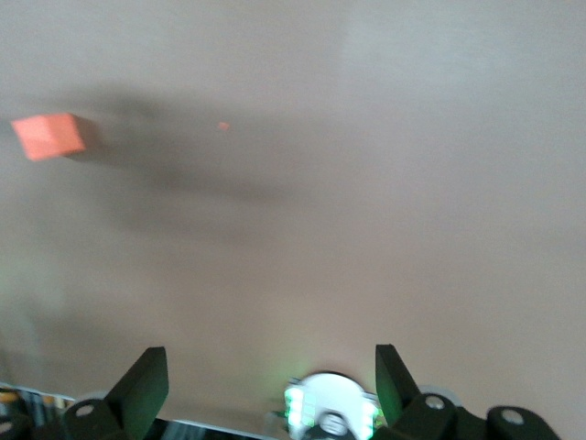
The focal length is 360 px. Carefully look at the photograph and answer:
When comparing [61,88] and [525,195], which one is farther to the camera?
[61,88]

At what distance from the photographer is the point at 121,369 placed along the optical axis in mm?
862

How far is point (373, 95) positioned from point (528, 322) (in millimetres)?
505

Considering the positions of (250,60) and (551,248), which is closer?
(250,60)

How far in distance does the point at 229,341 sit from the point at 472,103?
2.137ft

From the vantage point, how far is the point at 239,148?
1.986 feet

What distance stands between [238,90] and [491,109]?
38.9cm

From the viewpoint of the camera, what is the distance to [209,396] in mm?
852

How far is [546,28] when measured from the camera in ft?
1.57

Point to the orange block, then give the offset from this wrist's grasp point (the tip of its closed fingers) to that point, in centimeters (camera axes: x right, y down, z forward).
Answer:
(50, 137), offset (-39.6, -20.0, 42.0)

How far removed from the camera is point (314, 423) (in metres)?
0.66

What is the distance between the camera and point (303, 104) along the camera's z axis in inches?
22.16

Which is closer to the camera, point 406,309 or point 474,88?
point 474,88

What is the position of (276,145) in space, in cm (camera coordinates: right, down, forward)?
(-3.1, -12.7, 59.4)

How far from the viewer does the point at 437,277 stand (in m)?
0.64

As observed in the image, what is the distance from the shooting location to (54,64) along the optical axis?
0.59 m

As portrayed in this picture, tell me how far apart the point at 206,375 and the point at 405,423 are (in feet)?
2.72

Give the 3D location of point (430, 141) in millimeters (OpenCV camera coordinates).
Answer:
(213, -126, 556)
